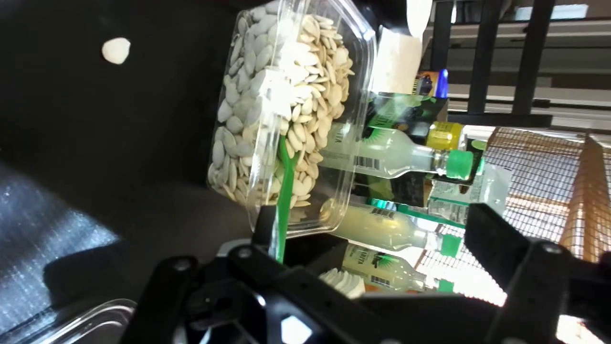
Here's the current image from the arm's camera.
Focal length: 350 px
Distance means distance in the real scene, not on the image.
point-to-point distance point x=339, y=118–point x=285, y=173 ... 9.3 cm
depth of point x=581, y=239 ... 151.2 cm
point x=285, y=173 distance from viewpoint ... 25.8 cm
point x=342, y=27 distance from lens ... 29.0 cm
